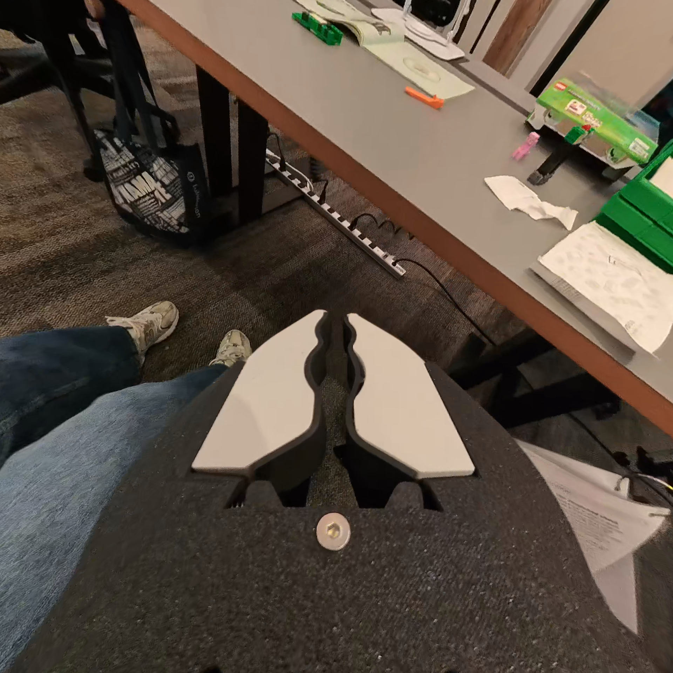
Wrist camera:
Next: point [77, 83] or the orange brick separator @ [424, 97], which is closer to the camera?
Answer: Should be the orange brick separator @ [424, 97].
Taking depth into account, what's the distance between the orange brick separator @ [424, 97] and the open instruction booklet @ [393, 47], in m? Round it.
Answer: It comes to 0.21 meters.
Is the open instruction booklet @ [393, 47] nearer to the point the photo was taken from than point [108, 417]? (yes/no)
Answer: no
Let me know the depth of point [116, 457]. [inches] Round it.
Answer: Estimated at 9 inches.
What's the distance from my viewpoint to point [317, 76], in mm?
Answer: Roughly 424 millimeters from the viewpoint.
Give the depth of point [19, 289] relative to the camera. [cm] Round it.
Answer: Somewhere near 79 centimeters.
